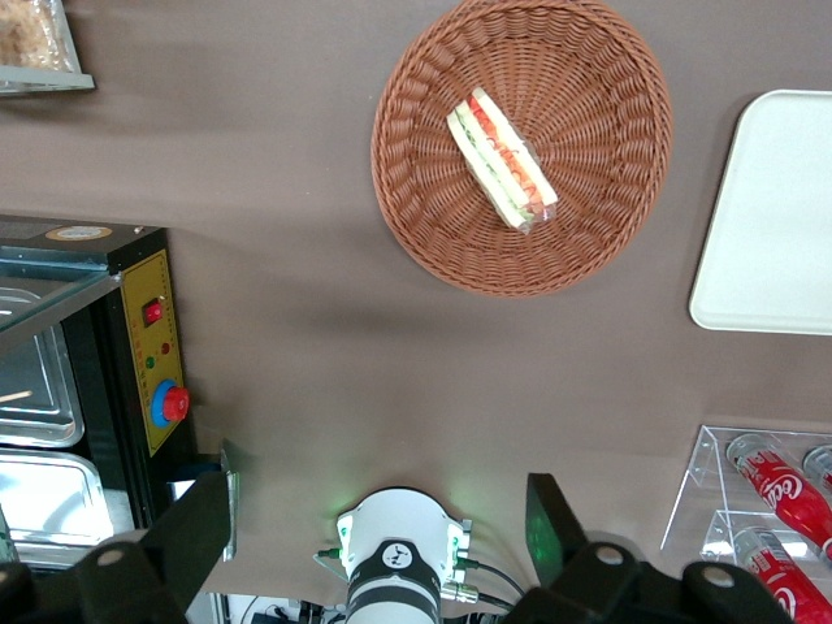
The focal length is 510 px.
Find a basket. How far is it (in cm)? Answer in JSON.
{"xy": [429, 234], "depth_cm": 56.0}
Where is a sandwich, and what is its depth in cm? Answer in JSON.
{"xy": [501, 159], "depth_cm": 46.6}
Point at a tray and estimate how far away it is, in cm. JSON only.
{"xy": [766, 221], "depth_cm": 56.3}
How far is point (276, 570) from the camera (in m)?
0.82
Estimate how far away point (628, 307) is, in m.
0.61
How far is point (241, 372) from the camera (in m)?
0.67
